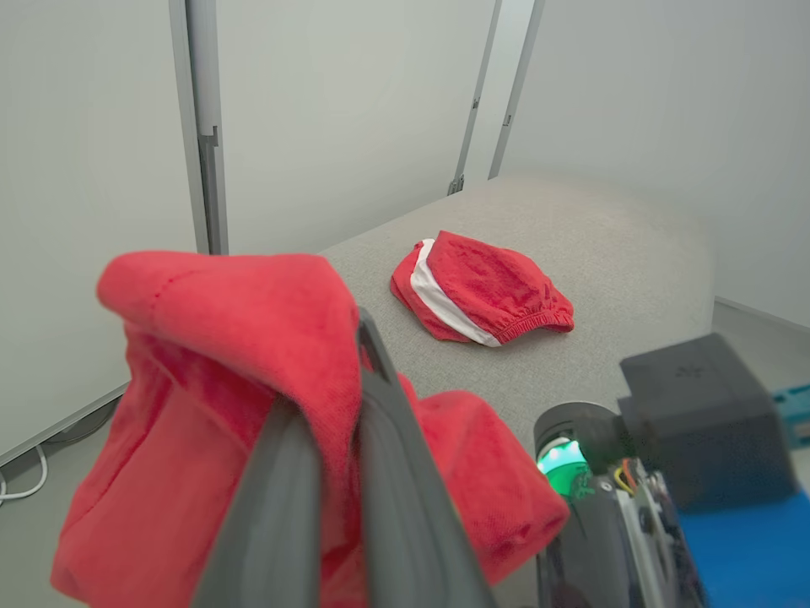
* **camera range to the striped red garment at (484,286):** 47 centimetres.
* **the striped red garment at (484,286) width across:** 11 centimetres.
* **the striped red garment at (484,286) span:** 23 centimetres.
